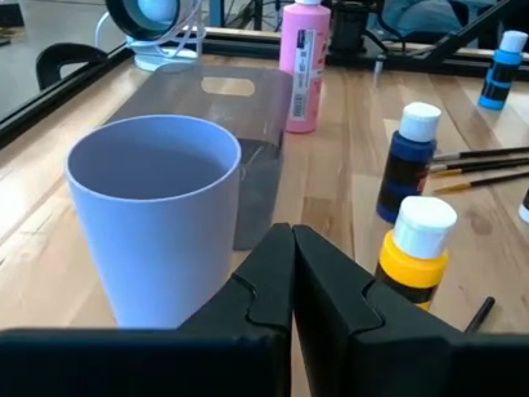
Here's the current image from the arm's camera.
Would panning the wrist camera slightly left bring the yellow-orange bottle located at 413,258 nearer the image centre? no
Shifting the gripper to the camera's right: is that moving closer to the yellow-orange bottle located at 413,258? yes
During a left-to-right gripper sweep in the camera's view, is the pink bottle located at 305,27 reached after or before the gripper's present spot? after
